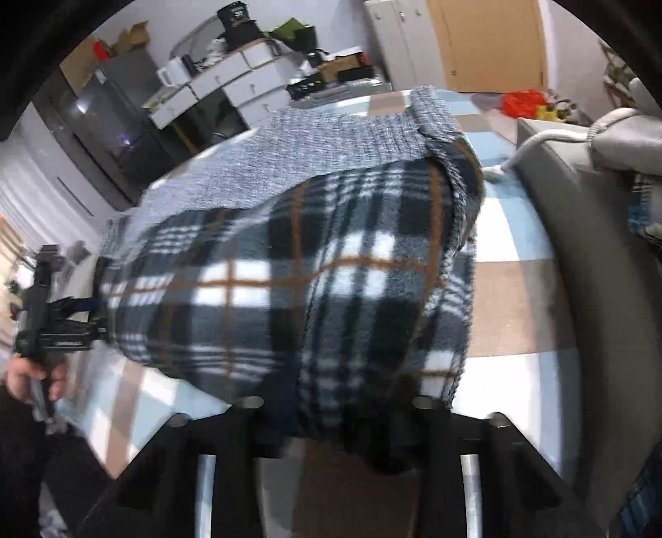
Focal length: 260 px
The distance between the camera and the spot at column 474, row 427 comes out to 2.6 inches.
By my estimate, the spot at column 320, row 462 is 4.7 inches from the camera.
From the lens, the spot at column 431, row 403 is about 3.1 inches away.
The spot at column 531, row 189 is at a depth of 6.3 inches.
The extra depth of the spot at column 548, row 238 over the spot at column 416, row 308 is 2.0 inches.
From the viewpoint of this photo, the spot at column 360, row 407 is 3.5 inches away.
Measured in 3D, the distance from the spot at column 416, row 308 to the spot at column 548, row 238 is 5.7 inches.
